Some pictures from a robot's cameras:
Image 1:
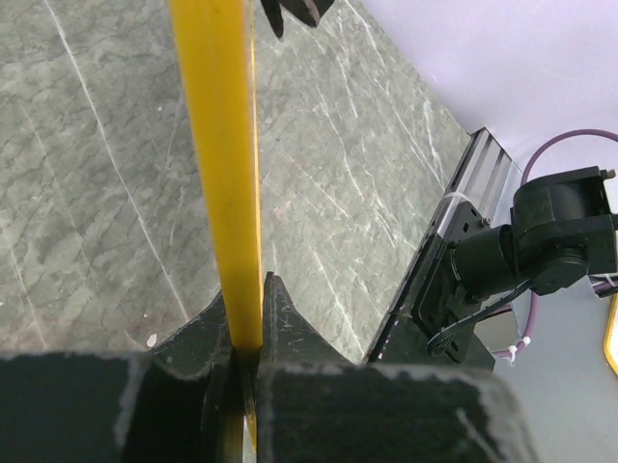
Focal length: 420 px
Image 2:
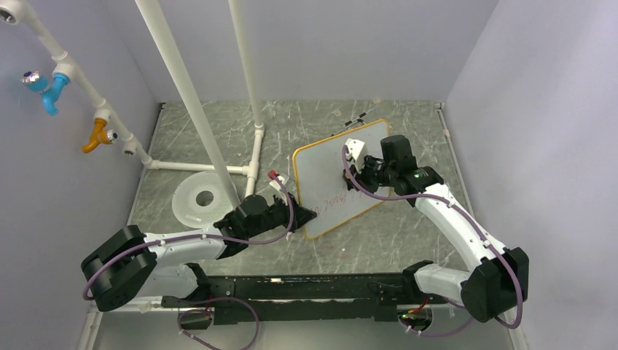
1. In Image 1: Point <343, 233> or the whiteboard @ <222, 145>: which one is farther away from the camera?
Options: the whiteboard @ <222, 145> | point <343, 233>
point <343, 233>
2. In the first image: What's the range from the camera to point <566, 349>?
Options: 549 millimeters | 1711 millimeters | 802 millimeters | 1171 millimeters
549 millimeters
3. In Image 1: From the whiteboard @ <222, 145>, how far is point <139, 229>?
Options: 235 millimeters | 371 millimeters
235 millimeters
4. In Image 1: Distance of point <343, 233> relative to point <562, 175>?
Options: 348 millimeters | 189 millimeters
189 millimeters
